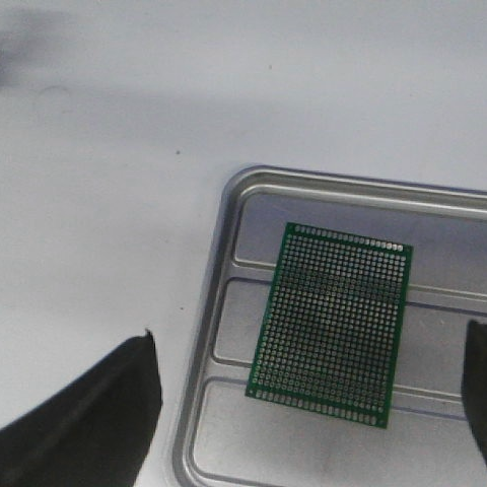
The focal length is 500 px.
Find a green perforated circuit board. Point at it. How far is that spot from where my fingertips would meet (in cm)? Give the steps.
Where the fingertips would meet: pixel (314, 369), depth ≈ 11.7 cm
Green perforated circuit board: pixel (328, 344), depth ≈ 21.9 cm
Forward = object depth - fingertip depth = 21.9 - 11.7 = 10.2 cm
Right of the fingertips ≈ 0.9 cm
Down from the fingertips ≈ 1.7 cm
Straight-line distance = sqrt(forward^2 + right^2 + down^2) = sqrt(10.2^2 + 0.9^2 + 1.7^2) = 10.4 cm
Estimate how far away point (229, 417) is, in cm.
21.0
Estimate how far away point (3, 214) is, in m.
0.248
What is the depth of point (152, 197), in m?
0.249
